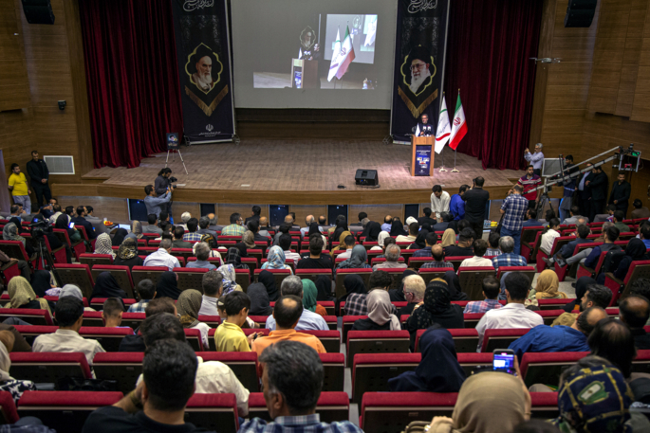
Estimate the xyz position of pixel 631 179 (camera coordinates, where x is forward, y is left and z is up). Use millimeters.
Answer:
(10607, -6491, 783)

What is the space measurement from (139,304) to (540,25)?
11.4 metres

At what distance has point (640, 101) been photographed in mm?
9699

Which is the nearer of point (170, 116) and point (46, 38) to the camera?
point (46, 38)

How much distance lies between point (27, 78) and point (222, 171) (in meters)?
4.68

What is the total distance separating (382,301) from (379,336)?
295mm

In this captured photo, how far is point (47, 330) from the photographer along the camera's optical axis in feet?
11.6

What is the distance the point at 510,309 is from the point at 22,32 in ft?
38.2

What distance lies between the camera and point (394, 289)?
531 centimetres

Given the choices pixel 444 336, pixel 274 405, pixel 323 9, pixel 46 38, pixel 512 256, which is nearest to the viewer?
pixel 274 405

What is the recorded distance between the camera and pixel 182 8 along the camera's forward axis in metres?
13.7

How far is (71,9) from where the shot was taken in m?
11.0

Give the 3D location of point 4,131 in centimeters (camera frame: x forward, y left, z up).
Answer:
(1066, 683, 182)

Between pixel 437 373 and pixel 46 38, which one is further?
pixel 46 38

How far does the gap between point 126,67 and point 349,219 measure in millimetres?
7272

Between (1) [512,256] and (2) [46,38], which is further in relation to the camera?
(2) [46,38]

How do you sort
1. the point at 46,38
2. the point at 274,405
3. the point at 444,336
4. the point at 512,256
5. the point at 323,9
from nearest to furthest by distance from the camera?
1. the point at 274,405
2. the point at 444,336
3. the point at 512,256
4. the point at 46,38
5. the point at 323,9

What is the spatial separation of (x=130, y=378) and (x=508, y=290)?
275cm

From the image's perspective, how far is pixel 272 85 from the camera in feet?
49.3

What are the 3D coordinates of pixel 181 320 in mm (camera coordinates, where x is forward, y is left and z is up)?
(3593, 1028, -749)

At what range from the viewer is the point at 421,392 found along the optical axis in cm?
242

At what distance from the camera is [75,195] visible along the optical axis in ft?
37.9

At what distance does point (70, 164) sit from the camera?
38.1ft
